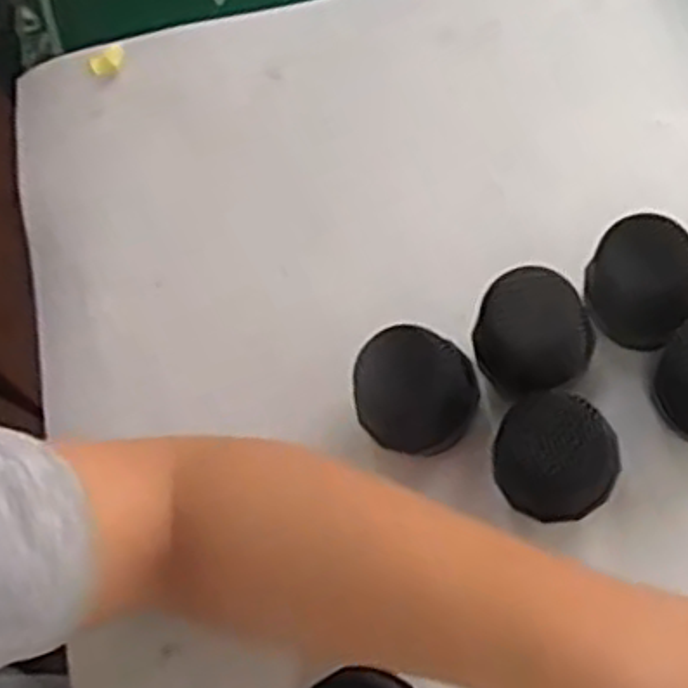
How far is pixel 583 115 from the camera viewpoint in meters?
0.454

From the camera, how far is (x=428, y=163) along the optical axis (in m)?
0.471

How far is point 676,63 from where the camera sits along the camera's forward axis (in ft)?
1.472

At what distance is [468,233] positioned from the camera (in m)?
0.453

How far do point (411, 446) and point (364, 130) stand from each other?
0.177m

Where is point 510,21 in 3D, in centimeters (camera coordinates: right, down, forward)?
(8.4, -16.3, 48.7)

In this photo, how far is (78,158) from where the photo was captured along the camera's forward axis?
502 millimetres

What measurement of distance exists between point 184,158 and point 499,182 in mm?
154

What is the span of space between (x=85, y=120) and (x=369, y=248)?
0.514ft

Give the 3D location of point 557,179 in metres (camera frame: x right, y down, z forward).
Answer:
(0.099, -0.077, 0.446)

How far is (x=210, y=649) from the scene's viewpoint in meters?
0.416

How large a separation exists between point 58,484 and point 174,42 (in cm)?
28.5

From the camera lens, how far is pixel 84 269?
0.483m

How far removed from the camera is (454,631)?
0.882ft

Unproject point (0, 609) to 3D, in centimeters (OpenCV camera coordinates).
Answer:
(-9.3, 7.4, 30.0)

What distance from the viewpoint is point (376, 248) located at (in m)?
0.464
